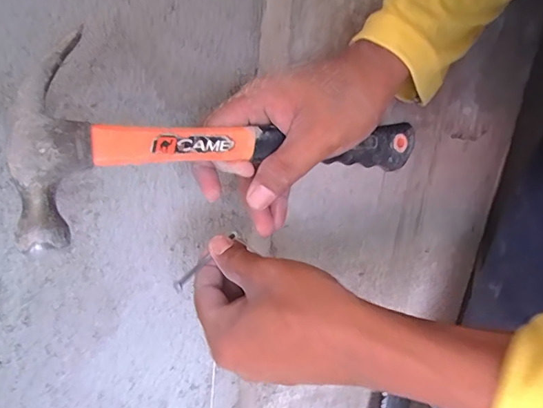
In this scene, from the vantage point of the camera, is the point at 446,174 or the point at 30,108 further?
the point at 446,174

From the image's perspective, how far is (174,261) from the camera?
1.332ft

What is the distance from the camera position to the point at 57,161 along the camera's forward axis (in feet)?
0.679

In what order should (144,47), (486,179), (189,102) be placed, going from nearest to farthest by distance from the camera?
(144,47) < (189,102) < (486,179)

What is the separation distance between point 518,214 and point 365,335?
28.7cm

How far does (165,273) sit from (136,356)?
0.333 ft

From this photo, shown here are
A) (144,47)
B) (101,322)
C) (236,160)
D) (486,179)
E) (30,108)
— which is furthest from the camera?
(486,179)

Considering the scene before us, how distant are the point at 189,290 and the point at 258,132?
223mm

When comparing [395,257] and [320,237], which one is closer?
[320,237]

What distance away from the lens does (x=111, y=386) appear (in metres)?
0.425

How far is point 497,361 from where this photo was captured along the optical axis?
199 mm

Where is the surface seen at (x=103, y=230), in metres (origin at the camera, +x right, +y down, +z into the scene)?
(-0.152, 0.024, 0.359)

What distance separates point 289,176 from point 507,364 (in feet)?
0.482

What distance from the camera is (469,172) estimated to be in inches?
19.23

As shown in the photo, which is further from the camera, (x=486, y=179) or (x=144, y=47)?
(x=486, y=179)

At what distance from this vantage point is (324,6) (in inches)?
12.85

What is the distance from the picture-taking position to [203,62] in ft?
1.138

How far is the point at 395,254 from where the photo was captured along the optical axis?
479 millimetres

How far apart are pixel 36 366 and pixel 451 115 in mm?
479

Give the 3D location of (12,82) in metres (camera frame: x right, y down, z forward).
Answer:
(-0.190, -0.089, 0.283)

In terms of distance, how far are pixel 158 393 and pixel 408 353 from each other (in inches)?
13.63

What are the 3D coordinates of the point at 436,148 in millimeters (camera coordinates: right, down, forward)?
(171, -59, 447)

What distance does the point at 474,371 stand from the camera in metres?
0.199
